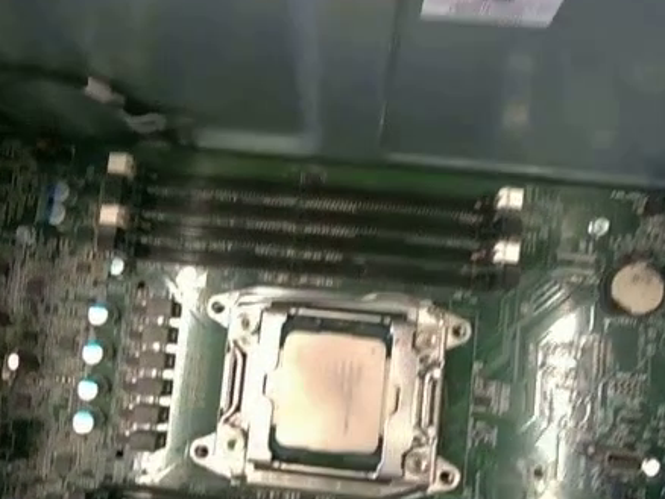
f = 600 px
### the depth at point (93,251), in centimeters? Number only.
24.3

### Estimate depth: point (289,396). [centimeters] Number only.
22.4

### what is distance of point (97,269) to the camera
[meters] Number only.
0.240

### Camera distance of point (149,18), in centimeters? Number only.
16.6

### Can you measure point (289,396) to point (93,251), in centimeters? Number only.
9.9

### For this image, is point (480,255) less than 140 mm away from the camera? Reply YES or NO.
NO.

